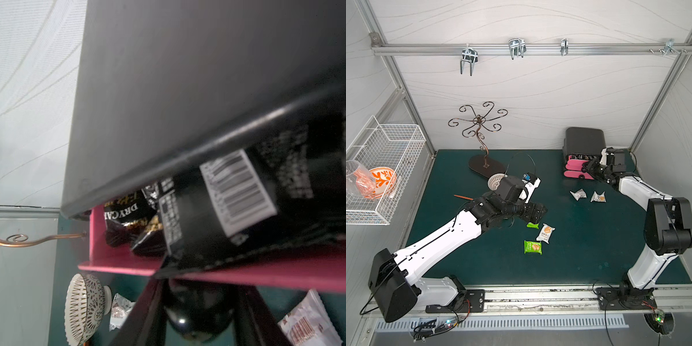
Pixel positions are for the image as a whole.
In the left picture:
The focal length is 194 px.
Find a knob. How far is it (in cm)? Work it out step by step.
Pixel: (194, 317)
Edge pixels: (164, 307), (232, 315)
Size in pixels = sqrt((232 - 164)^2 + (315 - 307)^2) = 68 px
Physical size: about 2.6 cm
Distance = focal length * physical size / size in pixels = 194 * 2.6 / 68 = 7.4 cm
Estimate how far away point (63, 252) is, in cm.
62.6
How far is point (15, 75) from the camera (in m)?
0.293
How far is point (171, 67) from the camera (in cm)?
6.5
